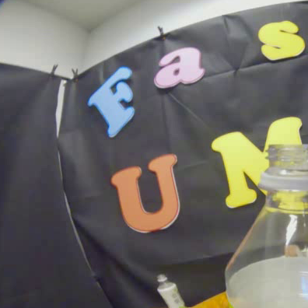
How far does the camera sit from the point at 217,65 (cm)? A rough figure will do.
Approximately 99 centimeters
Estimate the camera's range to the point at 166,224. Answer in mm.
Approximately 904 millimeters
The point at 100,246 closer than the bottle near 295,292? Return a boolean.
False
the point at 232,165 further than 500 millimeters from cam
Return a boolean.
True
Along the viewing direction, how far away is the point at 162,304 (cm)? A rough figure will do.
Approximately 85 centimeters
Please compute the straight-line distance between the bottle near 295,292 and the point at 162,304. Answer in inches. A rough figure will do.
Approximately 39 inches
